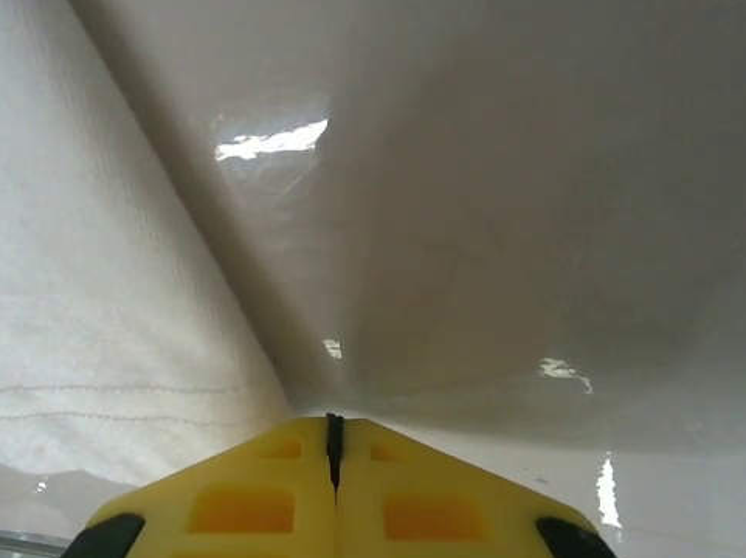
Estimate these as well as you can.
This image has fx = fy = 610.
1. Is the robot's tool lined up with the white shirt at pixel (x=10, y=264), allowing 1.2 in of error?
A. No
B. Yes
A.
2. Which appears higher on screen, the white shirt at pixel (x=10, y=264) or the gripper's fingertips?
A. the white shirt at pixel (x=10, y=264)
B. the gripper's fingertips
A.
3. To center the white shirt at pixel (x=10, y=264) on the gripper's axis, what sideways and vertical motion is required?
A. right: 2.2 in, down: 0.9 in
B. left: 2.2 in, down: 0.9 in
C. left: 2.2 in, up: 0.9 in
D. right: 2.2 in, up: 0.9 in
C.
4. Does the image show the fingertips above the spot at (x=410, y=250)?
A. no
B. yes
A.
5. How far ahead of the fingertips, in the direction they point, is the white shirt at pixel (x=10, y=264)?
0.7 in
